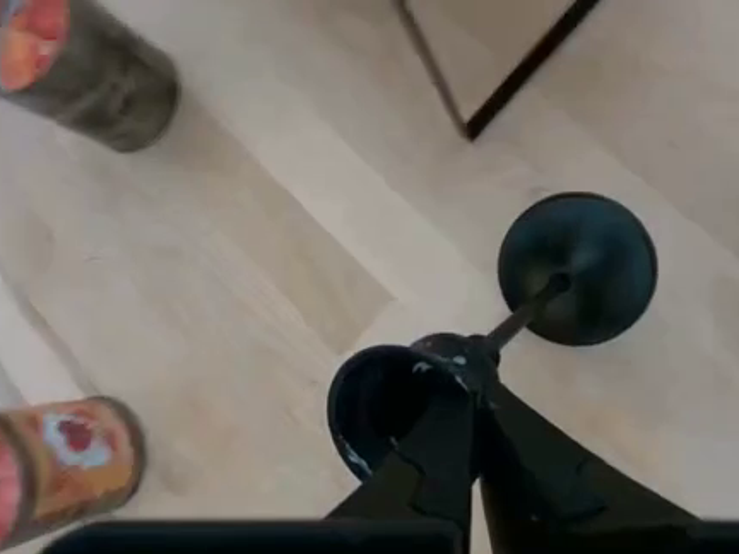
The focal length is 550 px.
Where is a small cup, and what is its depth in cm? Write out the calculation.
Location: (19, 471)
Edge pixels: (18, 409), (34, 536)
Apparent size = √((34 - 18)² + (536 - 409)²) = 128 px
Physical size ≈ 6.8 cm
Depth = focal length × physical size / apparent size = 550 × 6.8 / 128 = 29.2 cm
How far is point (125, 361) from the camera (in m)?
0.37
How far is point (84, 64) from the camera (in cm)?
30.1
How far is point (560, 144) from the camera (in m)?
0.31
